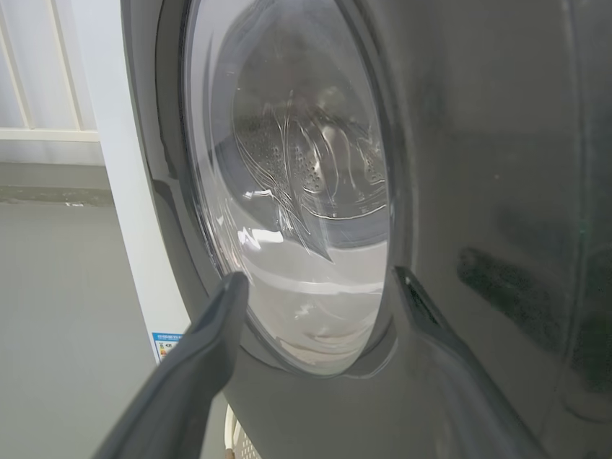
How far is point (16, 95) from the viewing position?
1194 millimetres

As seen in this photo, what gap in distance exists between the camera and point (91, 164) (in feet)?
4.58

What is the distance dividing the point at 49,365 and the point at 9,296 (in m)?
0.28

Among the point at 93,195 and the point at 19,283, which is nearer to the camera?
the point at 19,283

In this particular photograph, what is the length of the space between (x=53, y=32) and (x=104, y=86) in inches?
39.54

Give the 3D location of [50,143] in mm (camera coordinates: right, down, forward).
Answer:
(-946, -316, 1347)

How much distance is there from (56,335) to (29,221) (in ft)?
1.98

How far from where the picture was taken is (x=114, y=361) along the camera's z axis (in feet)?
2.23

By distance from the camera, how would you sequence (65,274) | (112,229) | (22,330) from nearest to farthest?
(22,330) < (65,274) < (112,229)

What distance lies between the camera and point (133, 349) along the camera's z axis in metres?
0.71

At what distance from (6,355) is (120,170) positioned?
20.14 inches

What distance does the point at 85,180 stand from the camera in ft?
4.25

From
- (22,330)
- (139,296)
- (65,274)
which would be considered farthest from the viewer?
(65,274)

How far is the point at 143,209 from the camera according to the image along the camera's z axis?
46.5 centimetres

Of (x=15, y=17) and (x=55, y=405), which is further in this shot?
(x=15, y=17)

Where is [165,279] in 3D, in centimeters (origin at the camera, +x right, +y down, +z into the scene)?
(-19.7, 7.1, 51.7)

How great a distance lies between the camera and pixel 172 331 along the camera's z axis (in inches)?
22.16

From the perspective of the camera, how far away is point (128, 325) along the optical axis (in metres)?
0.76

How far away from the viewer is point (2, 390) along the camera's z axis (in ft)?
2.03

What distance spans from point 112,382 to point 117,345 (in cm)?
8.8

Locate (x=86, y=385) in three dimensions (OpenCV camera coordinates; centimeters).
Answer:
(-37.5, 26.6, 63.2)

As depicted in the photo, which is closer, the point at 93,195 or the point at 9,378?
the point at 9,378

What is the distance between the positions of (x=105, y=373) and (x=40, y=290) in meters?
0.34
